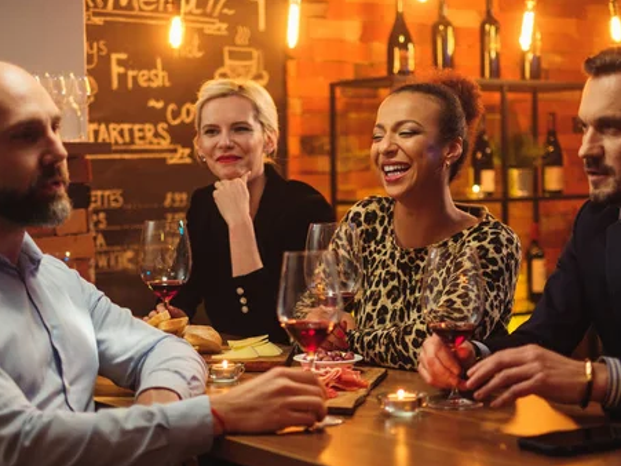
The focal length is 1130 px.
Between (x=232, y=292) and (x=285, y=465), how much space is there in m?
1.84

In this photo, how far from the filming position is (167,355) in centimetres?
213

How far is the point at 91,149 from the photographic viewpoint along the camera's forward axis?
3.55 m

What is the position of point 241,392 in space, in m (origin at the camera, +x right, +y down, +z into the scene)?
(-0.11, 0.25, 1.80)

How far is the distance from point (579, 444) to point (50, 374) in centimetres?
90

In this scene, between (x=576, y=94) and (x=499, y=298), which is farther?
(x=576, y=94)

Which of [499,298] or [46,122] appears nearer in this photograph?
[46,122]

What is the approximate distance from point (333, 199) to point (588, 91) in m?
3.18

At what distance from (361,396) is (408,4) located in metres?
3.94

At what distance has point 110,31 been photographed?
4.79 meters

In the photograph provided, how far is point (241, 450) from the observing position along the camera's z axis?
1730 mm

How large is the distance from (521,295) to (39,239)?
9.90ft

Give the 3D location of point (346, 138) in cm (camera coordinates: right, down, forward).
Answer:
(17, -45, 538)

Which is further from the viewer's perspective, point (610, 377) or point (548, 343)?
point (548, 343)

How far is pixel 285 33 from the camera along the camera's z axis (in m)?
5.27

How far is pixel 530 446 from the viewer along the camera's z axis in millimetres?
1611

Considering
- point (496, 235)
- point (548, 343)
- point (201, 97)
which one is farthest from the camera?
point (201, 97)

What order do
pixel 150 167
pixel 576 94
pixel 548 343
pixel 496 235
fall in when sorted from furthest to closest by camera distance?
pixel 576 94
pixel 150 167
pixel 496 235
pixel 548 343

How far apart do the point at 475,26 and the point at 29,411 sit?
4617mm

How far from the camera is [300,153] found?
5301 millimetres

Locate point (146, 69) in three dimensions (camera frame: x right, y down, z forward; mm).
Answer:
(-710, -707, 4897)

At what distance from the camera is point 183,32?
4.98 meters

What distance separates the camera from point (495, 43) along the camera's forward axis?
5836mm
